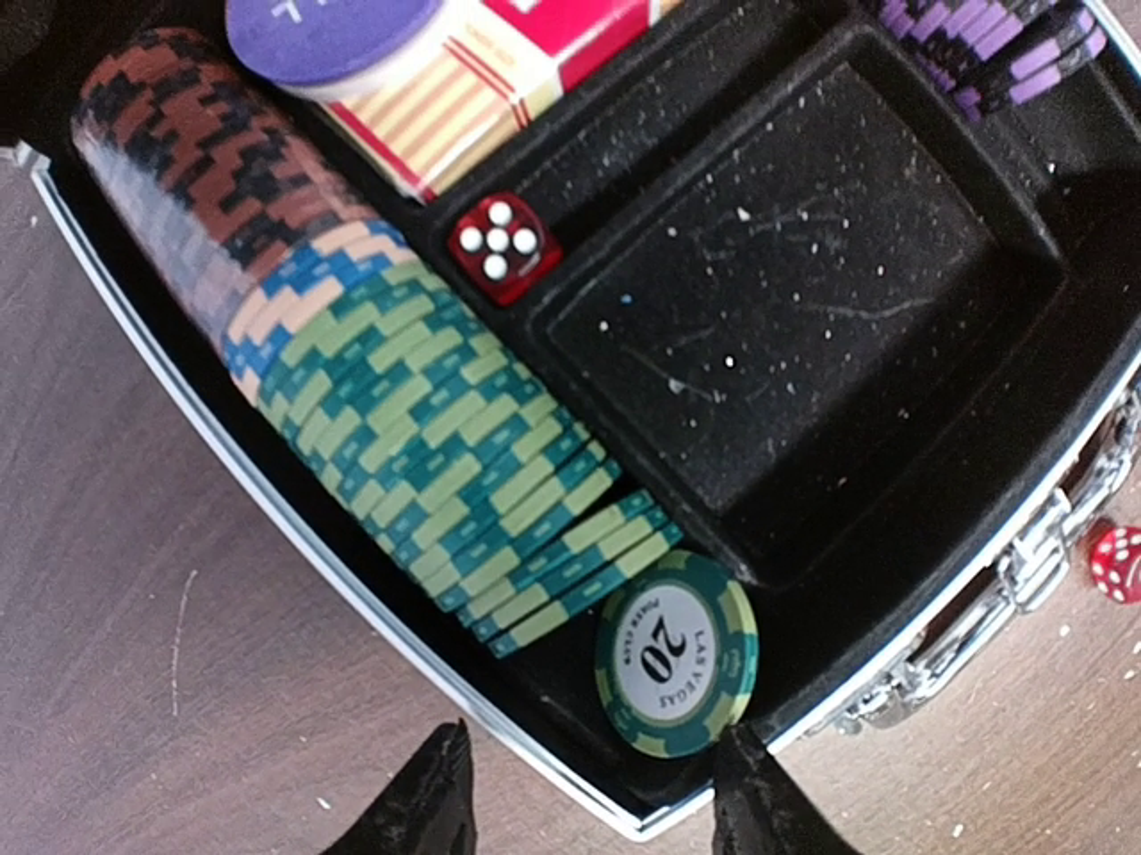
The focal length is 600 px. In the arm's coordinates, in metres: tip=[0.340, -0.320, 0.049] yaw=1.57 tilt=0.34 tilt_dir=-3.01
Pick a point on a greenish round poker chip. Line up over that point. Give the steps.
Greenish round poker chip: pixel (680, 645)
Spot straight below the gripper: (595, 710)
Offset right in the image ≈ 0.015 m
Offset up in the image ≈ 0.016 m
Image right, in the arm's axes = (cos(yaw), sin(yaw)) = (cos(1.57), sin(1.57)) = (0.001, 1.000)
Image up, in the arm's axes = (-sin(yaw), cos(yaw)) = (-1.000, 0.001)
Move = offset right * image right + offset up * image up = 0.015 * (0.001, 1.000) + 0.016 * (-1.000, 0.001) = (-0.016, 0.015) m
Goal = tip + move = (0.340, -0.320) + (-0.016, 0.015) = (0.324, -0.305) m
Distance to move = sqrt((-0.016)^2 + 0.015^2) = 0.022 m
Already lined up (within 0.02 m)? 0.022 >= 0.02, so no
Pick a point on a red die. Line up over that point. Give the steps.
Red die: pixel (505, 248)
Spot straight below the gripper: (595, 710)
Offset right in the image ≈ -0.016 m
Offset up in the image ≈ 0.087 m
Image right, in the arm's axes = (cos(yaw), sin(yaw)) = (cos(1.57), sin(1.57)) = (0.001, 1.000)
Image up, in the arm's axes = (-sin(yaw), cos(yaw)) = (-1.000, 0.001)
Move = offset right * image right + offset up * image up = -0.016 * (0.001, 1.000) + 0.087 * (-1.000, 0.001) = (-0.087, -0.016) m
Goal = tip + move = (0.340, -0.320) + (-0.087, -0.016) = (0.253, -0.336) m
Distance to move = sqrt((-0.087)^2 + (-0.016)^2) = 0.088 m
Already lined up (within 0.02 m)? 0.088 >= 0.02, so no
